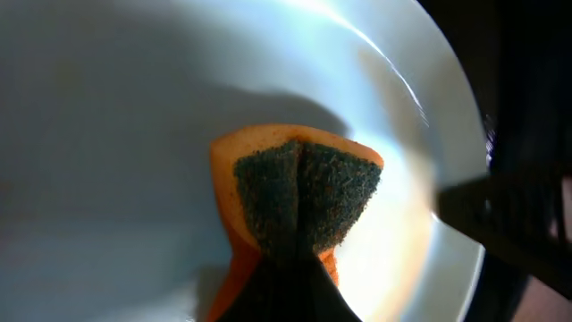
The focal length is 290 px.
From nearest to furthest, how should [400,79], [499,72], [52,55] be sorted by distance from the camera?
[52,55]
[400,79]
[499,72]

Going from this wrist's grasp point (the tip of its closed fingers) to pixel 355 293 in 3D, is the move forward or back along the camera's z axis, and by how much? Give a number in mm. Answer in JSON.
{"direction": "forward", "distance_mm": 34}

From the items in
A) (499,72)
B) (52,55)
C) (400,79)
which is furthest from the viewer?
(499,72)

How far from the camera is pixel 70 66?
0.08m

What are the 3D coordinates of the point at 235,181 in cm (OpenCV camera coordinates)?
(-1.6, 0.6, 8.9)

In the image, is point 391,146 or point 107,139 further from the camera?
point 391,146

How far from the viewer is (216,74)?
0.327 ft

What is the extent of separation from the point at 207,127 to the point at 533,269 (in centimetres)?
12.3

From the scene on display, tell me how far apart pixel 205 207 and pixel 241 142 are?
27 mm

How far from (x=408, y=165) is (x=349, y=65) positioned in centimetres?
5.3

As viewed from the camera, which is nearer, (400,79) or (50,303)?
(50,303)

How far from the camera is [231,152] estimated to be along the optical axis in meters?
0.09

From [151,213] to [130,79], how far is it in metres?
0.04

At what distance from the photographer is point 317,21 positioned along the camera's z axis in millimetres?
108

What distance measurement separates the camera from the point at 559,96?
0.15m

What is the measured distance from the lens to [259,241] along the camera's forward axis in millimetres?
86

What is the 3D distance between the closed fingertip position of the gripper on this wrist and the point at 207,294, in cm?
3.3

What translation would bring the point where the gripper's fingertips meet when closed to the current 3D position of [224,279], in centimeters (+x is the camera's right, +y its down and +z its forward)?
(-2.2, 1.0, 1.1)

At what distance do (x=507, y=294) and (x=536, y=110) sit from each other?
0.11m

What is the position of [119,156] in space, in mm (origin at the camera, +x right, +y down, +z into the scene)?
(-53, -2, 90)

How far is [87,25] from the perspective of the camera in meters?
0.08

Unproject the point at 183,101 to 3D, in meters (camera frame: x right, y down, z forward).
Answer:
(-0.035, -0.020, 0.097)

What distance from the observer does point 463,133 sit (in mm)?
128

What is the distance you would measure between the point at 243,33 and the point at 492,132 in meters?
0.14

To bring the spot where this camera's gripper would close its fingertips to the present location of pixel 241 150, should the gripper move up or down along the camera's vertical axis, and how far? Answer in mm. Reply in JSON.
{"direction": "up", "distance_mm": 37}

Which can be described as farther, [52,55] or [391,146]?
[391,146]

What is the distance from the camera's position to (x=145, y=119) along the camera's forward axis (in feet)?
0.30
